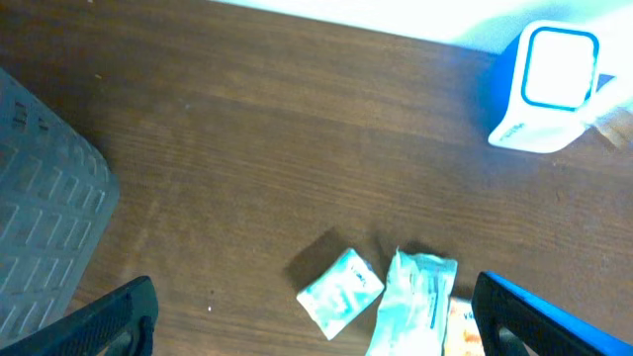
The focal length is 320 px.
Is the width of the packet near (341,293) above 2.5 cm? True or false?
True
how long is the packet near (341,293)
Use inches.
I'd put the packet near (341,293) at 3.0 in.
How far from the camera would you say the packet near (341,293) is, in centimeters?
Looks like 31.7 cm.
